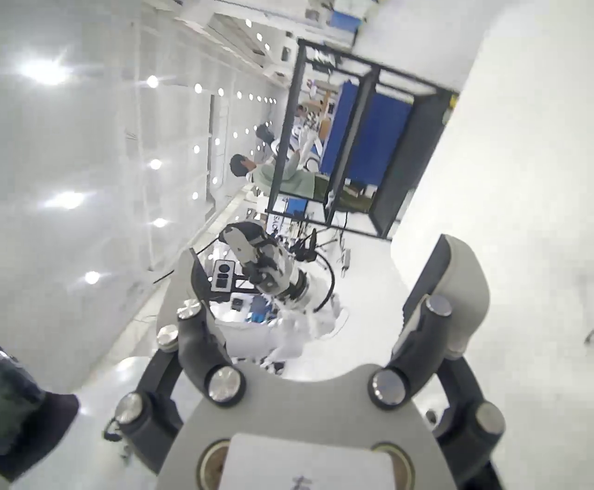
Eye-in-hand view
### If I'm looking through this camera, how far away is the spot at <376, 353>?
176 cm

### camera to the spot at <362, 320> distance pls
211 cm

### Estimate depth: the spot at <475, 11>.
157 cm

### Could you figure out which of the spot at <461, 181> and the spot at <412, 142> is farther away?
the spot at <412, 142>

